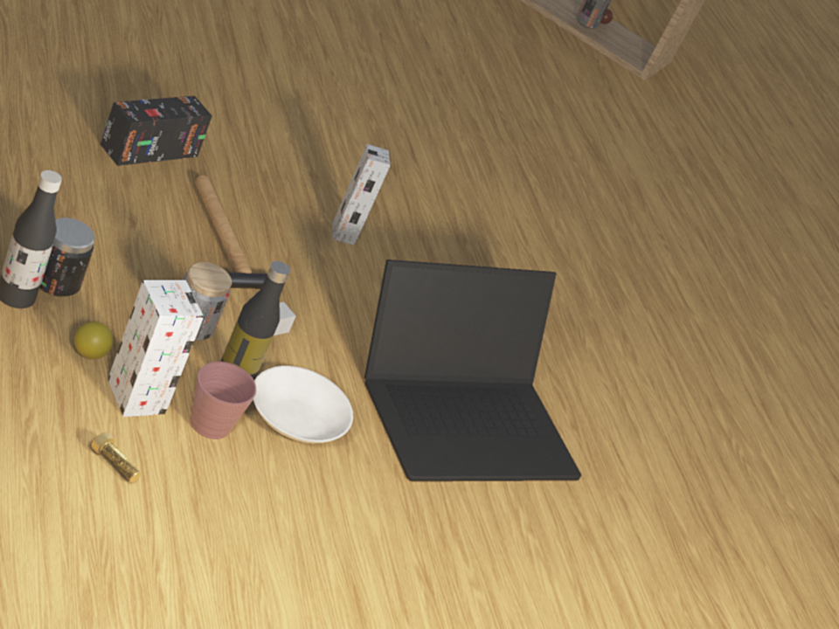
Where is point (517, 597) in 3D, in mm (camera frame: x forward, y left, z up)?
(2313, -145, -417)

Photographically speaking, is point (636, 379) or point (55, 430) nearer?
point (55, 430)

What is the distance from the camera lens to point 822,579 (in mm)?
2619

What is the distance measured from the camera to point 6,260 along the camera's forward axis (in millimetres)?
2345

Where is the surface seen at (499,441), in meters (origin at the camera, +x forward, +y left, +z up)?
(2.554, -0.130, -0.207)

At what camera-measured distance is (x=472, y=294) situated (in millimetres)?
2595

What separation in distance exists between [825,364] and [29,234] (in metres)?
1.642

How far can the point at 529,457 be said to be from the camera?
8.372 ft

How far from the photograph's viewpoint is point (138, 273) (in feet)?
8.374

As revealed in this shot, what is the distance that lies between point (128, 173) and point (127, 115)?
10.4 cm

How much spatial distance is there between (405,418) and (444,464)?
0.103 meters

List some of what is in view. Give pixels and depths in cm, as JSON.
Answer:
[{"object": "bottle", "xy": [31, 245], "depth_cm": 230.7}, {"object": "jar", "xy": [68, 258], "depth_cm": 238.1}]

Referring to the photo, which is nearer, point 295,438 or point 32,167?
point 295,438

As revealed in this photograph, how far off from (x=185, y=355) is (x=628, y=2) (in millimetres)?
2316

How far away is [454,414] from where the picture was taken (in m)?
2.561

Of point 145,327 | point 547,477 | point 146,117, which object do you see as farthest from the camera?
point 146,117

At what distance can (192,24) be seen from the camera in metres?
3.231

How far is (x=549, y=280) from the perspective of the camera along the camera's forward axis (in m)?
2.659
